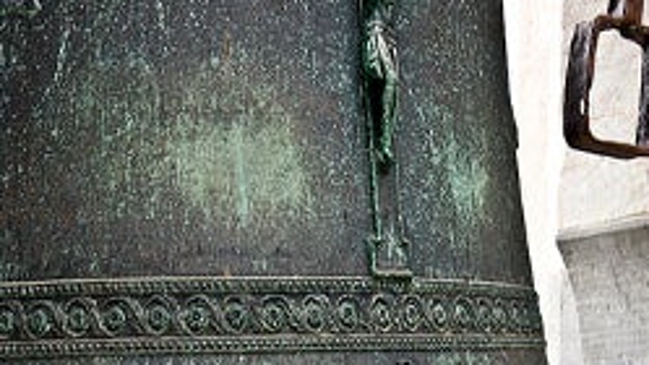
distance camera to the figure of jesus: 4.5 feet
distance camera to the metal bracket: 5.5 feet
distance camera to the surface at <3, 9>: 4.5 feet
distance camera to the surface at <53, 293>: 4.4 feet
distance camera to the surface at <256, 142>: 4.5 feet
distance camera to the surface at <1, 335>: 4.4 feet
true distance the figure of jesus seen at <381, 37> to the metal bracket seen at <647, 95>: 1.2 feet
